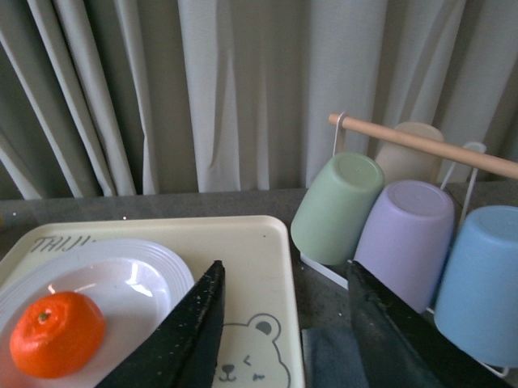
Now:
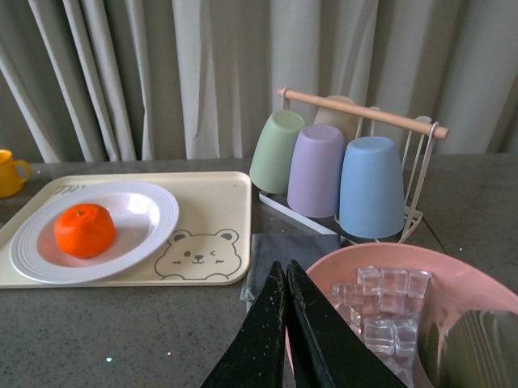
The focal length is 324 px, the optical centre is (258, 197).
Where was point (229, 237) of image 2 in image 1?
[267, 328]
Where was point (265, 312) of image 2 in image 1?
on the gripper
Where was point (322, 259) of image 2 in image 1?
out of view
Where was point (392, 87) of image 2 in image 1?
[471, 100]
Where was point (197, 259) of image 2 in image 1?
[226, 373]
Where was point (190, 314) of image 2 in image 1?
out of view
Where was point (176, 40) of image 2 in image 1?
[182, 45]
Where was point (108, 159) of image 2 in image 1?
[101, 194]
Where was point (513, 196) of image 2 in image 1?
out of view
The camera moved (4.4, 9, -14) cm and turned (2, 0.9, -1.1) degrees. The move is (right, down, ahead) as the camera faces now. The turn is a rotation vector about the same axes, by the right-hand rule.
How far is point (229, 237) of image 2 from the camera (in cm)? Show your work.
Same point in image 1: (267, 328)
Lens distortion: small
Without the rotation = (267, 328) rotated by (-2, -0.9, 1.1) degrees = (259, 341)
Shift in y = 341 - 237 = 104 px
Pixels from centre = 341 - 197 = 144 px
Depth = (focal length * move down - pixels from centre * move ahead) / shift = (324 * 9 - 144 * (-14)) / 104 = (2916 - (-2016)) / 104 = 4932 / 104 = 47.4 cm
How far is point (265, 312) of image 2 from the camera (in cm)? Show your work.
Same point in image 1: it moves with the camera, so can't triangulate
Depth ~ 7.5 cm
